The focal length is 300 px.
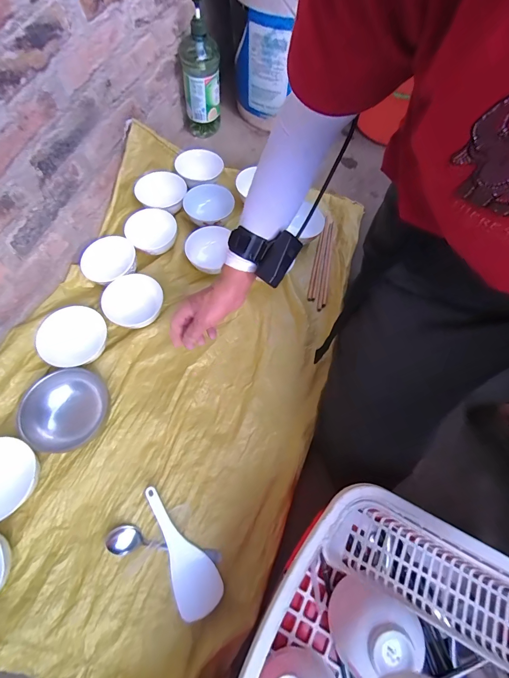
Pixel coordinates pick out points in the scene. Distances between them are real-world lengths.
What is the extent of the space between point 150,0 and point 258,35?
232mm

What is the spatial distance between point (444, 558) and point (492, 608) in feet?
0.236

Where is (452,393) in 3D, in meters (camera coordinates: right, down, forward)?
(0.269, 0.073, 0.409)

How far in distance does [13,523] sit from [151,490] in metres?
0.209

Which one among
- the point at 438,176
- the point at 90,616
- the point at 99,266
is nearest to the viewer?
the point at 438,176

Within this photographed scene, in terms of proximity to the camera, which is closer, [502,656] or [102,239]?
[502,656]

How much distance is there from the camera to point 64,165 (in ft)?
1.752

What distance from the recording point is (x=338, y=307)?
0.639m

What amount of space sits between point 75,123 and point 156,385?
0.484 meters

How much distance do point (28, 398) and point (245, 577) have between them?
43.2 cm

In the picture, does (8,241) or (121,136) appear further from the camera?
(121,136)

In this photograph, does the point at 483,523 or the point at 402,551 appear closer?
the point at 402,551

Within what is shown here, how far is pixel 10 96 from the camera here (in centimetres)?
41.5

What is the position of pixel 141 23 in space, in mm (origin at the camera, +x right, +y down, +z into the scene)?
(-220, -619, 590)

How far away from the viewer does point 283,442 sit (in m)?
0.526

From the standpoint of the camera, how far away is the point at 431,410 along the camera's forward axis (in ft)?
1.377

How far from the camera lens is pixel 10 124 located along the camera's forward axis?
0.429 m

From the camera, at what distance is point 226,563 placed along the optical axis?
0.453 m

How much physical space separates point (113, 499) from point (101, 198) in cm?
58.5

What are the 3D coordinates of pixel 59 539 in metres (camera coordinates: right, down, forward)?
(-0.296, 0.305, 0.457)

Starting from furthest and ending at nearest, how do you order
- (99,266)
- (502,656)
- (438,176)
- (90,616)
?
1. (99,266)
2. (90,616)
3. (502,656)
4. (438,176)

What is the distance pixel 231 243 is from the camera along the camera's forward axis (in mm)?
417

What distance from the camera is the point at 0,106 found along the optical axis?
41.0 centimetres
